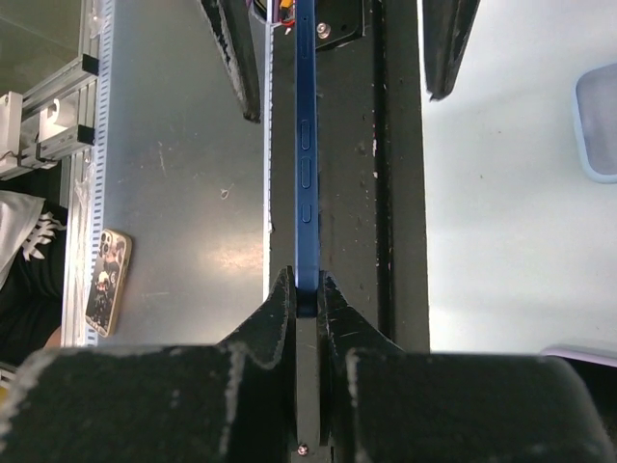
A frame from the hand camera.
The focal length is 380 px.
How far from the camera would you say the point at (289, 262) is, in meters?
I'd say 0.372 m.

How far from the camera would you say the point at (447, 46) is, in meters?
I'd say 0.108 m.

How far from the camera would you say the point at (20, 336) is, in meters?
I'd say 0.771 m.

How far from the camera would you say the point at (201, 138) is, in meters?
I'd say 0.468 m.

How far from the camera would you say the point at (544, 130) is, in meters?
I'd say 0.262 m.

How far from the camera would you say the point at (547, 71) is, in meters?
I'd say 0.264 m.

